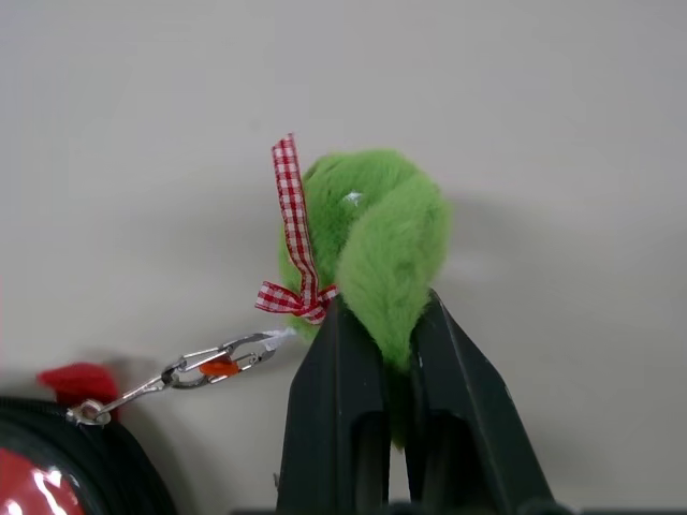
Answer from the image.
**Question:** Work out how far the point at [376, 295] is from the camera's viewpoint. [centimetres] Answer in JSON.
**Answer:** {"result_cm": 7.0}

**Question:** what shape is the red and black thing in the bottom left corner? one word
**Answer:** round

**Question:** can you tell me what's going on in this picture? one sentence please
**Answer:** a dark gripper is holding a fuzzy green plush thing with a ribbon, which is clipped to a round red and black item on a pale surface.

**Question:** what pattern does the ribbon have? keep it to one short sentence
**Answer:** it has a red and white checkered pattern.

